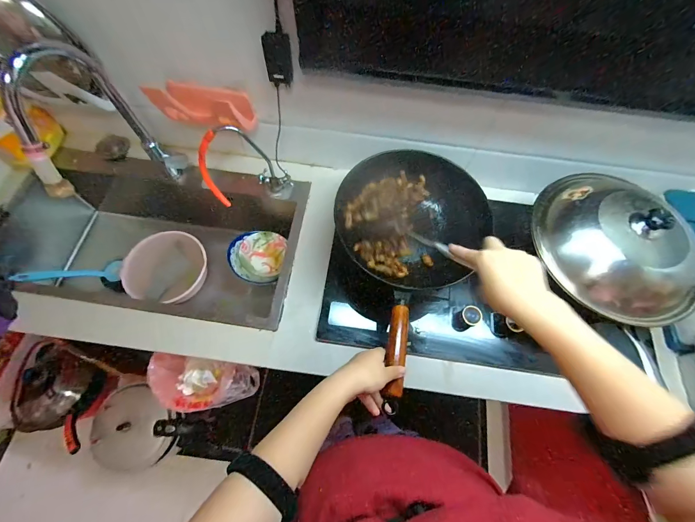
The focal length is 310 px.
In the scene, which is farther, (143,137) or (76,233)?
(76,233)

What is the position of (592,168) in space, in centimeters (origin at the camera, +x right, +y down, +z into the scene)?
(68.5, -25.7, 86.7)

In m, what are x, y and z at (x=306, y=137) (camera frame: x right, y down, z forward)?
(-0.112, -0.334, 0.842)

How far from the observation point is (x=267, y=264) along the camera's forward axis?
3.184ft

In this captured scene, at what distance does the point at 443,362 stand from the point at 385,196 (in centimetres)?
40.5

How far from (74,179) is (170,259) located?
1.425ft

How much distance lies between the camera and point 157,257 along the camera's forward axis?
0.924 m

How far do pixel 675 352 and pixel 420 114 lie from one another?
0.848 metres

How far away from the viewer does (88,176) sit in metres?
1.025

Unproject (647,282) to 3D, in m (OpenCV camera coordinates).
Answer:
(0.597, 0.044, 0.618)

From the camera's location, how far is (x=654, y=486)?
291 millimetres

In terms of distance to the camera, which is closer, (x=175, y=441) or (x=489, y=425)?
(x=175, y=441)

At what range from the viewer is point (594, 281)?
1.986 feet

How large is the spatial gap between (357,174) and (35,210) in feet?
3.199

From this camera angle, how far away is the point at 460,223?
732 millimetres

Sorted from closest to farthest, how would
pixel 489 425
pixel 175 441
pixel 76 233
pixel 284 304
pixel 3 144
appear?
pixel 284 304 < pixel 3 144 < pixel 76 233 < pixel 175 441 < pixel 489 425

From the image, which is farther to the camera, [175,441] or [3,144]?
[175,441]

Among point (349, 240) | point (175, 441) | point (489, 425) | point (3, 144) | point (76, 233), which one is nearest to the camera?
point (349, 240)

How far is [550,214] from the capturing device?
0.646 metres

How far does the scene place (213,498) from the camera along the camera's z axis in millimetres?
286

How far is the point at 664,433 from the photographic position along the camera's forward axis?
0.277 meters

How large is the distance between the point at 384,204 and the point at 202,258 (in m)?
0.596

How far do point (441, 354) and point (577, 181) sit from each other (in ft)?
1.645
